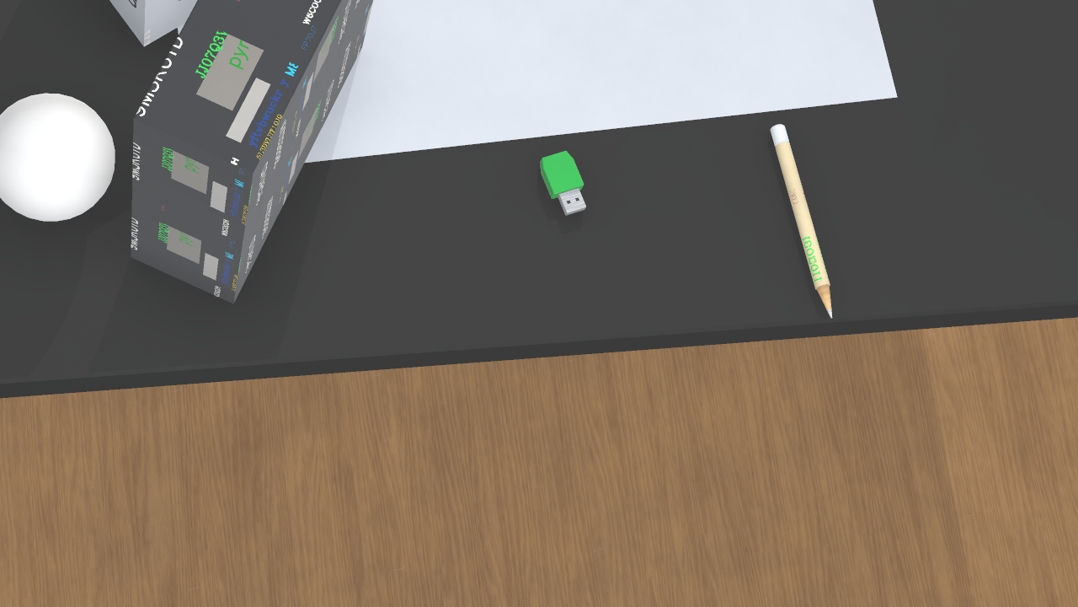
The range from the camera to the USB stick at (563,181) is 1.26 metres.
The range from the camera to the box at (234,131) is 1.04 metres.
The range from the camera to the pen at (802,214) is 1.28 metres.
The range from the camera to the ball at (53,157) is 1.15 metres.
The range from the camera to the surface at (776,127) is 1.30 metres.
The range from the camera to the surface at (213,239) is 1.14 metres.
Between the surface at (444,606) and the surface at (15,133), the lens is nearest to the surface at (15,133).
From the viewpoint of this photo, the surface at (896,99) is 1.32 metres away.
